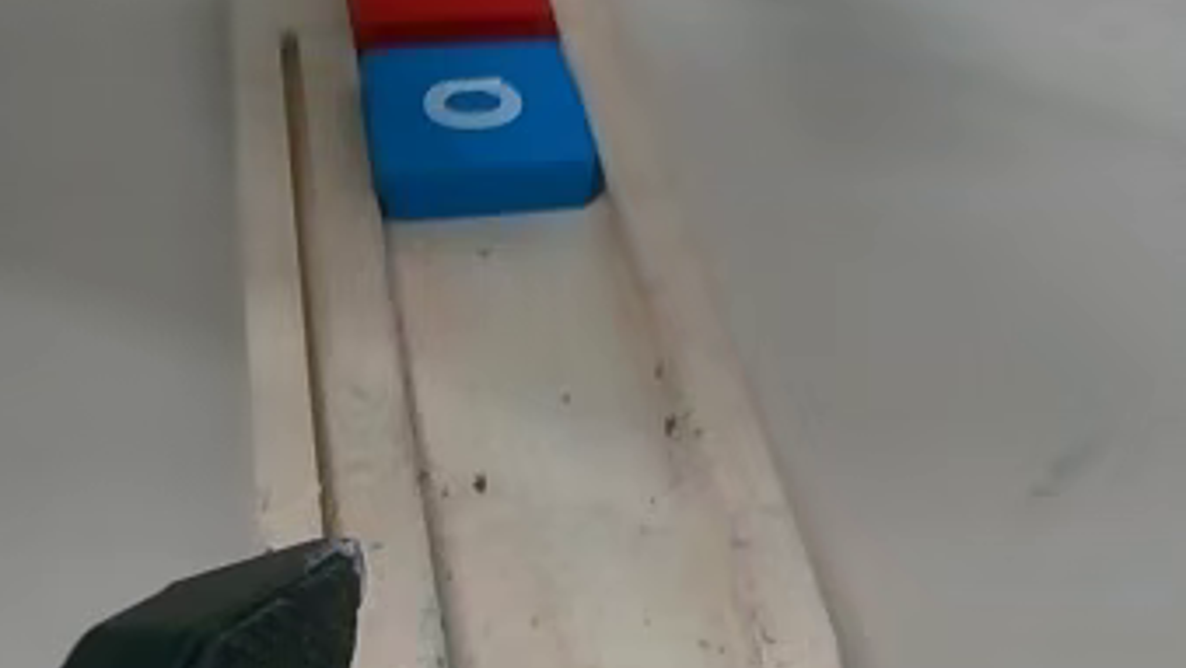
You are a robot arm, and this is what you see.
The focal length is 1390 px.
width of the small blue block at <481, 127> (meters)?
I'd put it at 0.030 meters.
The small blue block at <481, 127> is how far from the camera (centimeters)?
I'd estimate 19.4 centimeters.
